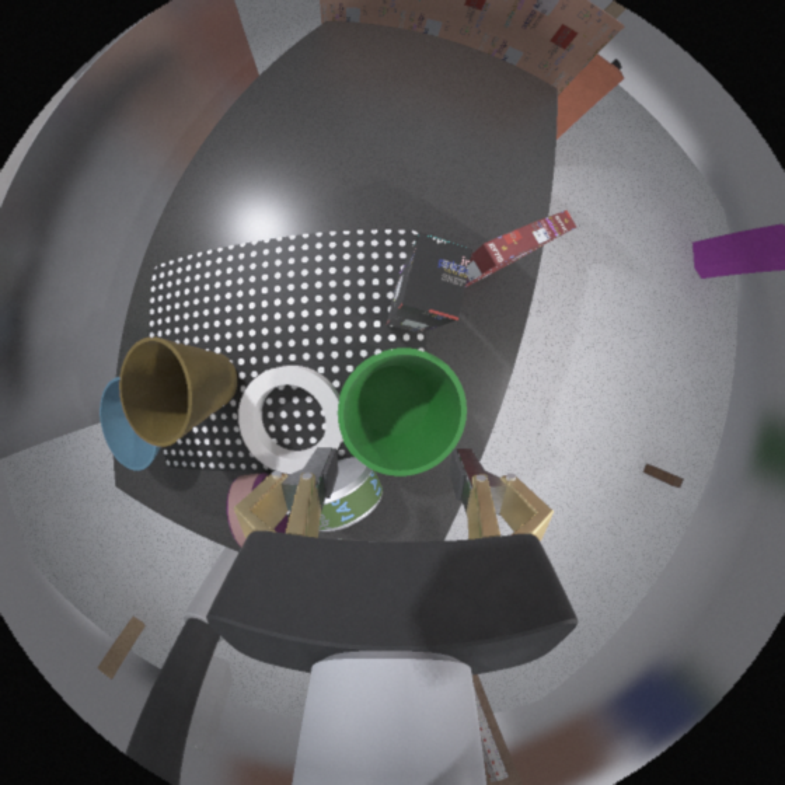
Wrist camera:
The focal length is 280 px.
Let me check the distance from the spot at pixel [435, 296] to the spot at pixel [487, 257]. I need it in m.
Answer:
0.051
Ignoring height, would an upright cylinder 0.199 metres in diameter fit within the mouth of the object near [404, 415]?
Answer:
nope
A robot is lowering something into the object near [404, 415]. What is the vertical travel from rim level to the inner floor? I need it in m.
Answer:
0.068
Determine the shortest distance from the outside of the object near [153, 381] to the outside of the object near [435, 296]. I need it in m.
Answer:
0.157
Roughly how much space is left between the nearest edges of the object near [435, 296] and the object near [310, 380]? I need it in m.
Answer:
0.082
